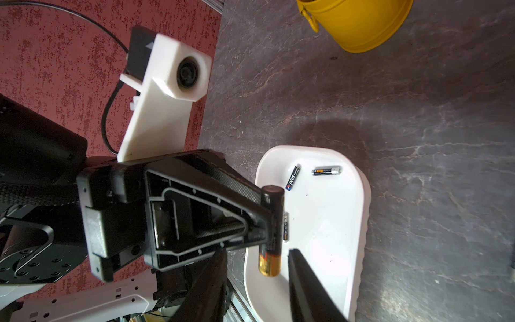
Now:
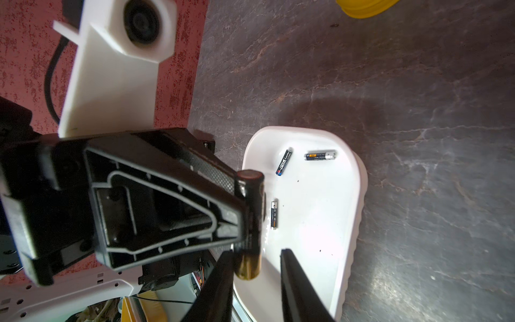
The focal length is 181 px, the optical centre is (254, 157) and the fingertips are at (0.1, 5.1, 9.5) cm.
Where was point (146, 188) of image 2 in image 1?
[188, 201]
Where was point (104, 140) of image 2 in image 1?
[159, 163]
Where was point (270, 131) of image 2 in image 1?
[280, 150]
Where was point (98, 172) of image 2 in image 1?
[153, 189]
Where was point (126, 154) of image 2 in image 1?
[177, 174]
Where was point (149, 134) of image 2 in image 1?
[187, 157]
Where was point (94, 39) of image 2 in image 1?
[153, 88]
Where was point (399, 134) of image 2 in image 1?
[396, 150]
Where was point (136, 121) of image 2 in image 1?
[172, 146]
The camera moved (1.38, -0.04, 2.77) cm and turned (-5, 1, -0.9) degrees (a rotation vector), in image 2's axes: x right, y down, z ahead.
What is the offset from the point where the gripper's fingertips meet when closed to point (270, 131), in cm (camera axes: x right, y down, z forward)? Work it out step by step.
Same point in image 1: (280, 150)
Lens distortion: small
With the camera's turn undone = (280, 150) rotated by (5, -1, 0.9) degrees = (277, 135)
Shift in x = 277 - 270 = 7 px, too small to triangulate
Estimated depth ~ 24.3 cm
Right of the camera ~ 2.2 cm
Down from the camera ~ -3.2 cm
Offset = (right, down, depth) - fingertips = (2.2, -3.2, 24.3) - (0.1, 5.1, 9.5) = (2.1, -8.3, 14.8) cm
Between the fingers? no
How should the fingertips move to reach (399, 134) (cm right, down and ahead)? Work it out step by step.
Same point in image 1: (396, 150)
Lens distortion: small
With the camera's turn undone = (396, 150) rotated by (5, -1, 0.9) degrees = (392, 136)
Shift in x = 392 - 399 = -7 px, too small to triangulate
Estimated depth ~ 19.1 cm
Right of the camera ~ 15.4 cm
Down from the camera ~ -2.3 cm
Offset = (right, down, depth) - fingertips = (15.4, -2.3, 19.1) - (0.1, 5.1, 9.5) = (15.3, -7.4, 9.6) cm
Between the fingers? no
